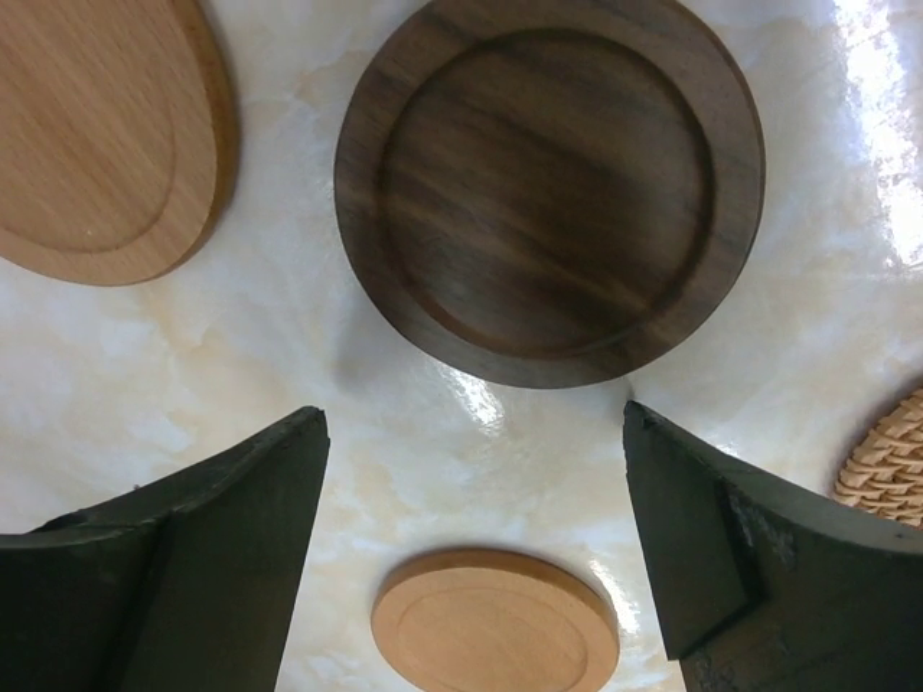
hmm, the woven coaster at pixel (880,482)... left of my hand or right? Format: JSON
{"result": "right"}
